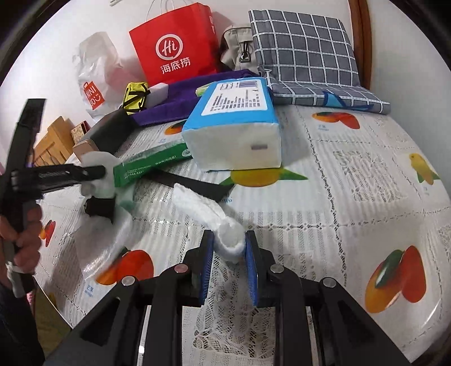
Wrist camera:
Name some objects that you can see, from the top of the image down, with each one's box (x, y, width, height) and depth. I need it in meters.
purple cloth: [131, 69, 127, 57]; 0.384 m
blue tissue pack: [182, 77, 100, 94]; 0.140 m
yellow black pouch: [122, 82, 29, 33]; 0.332 m
green packet: [113, 120, 79, 67]; 0.211 m
white plastic bag: [72, 206, 61, 74]; 0.145 m

